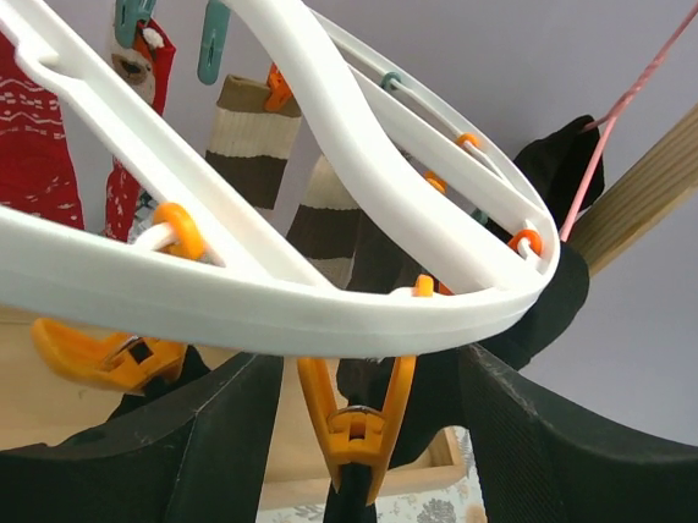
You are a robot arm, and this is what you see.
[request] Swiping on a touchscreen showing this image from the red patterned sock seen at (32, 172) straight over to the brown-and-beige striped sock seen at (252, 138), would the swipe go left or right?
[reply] Right
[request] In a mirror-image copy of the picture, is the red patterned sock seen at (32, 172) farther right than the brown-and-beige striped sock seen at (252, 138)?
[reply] Yes
